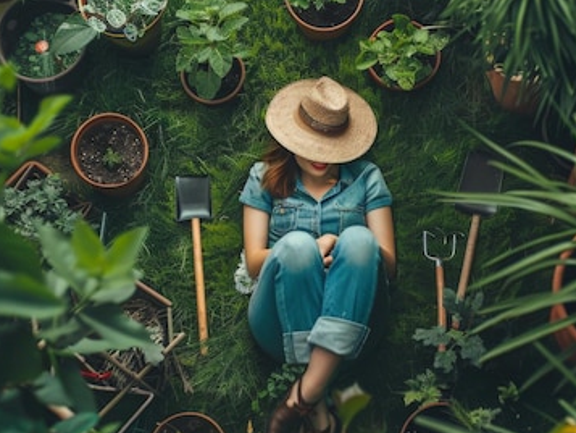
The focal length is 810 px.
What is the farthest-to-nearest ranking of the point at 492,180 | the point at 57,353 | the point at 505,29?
the point at 492,180
the point at 505,29
the point at 57,353

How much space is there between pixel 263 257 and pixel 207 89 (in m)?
0.67

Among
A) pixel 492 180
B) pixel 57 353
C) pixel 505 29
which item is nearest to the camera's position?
pixel 57 353

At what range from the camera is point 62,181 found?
2868 millimetres

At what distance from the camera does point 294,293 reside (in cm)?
245

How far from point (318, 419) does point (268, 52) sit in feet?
4.43

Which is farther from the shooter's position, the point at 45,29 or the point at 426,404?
the point at 45,29

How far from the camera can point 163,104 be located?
301 centimetres

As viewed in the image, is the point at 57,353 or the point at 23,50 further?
the point at 23,50

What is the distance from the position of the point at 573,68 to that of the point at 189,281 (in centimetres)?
144

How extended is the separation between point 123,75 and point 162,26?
233 mm

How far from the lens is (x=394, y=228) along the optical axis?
286 centimetres

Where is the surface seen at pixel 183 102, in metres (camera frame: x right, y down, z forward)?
(-0.39, -0.42, 3.01)

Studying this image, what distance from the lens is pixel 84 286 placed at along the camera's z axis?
139cm

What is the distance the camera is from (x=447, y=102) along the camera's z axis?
295 cm

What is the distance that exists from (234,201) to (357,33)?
79cm

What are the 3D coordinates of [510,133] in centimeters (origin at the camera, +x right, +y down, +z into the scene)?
(81, -30, 291)

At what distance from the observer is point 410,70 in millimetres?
2861

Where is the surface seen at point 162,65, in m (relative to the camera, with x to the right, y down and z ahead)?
(-0.47, -0.56, 3.05)

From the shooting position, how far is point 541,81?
2458mm

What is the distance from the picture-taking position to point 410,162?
293 cm

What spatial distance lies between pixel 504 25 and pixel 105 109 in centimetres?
148
